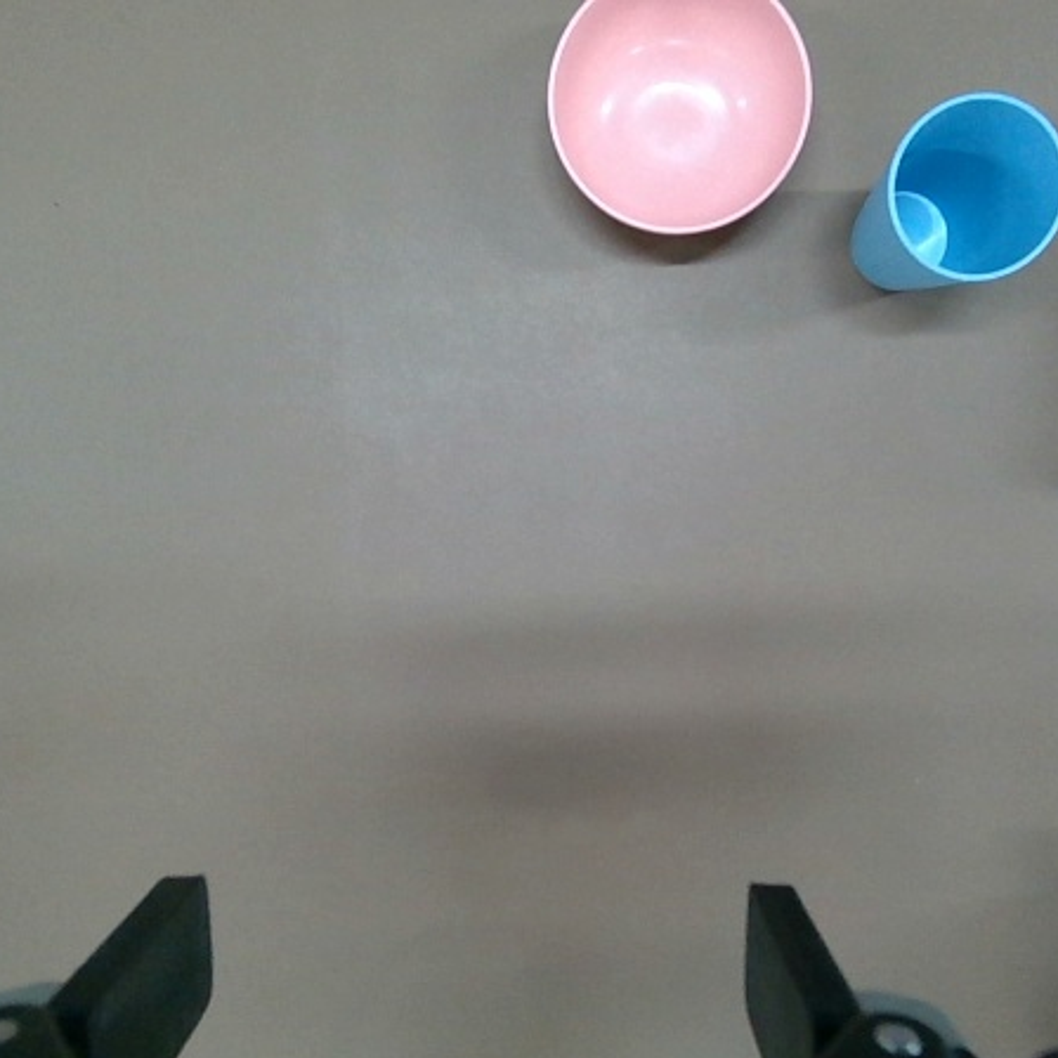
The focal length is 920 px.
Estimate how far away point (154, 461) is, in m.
0.552
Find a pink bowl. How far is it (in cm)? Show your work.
Pixel: (678, 112)
Endpoints: (549, 118), (811, 118)
Size in the image = 811 - 549 = 262 px
Physical size: about 13.6 cm
Depth = focal length * physical size / size in the image = 920 * 13.6 / 262 = 47.8 cm
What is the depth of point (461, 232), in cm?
52.9
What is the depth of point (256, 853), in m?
0.579
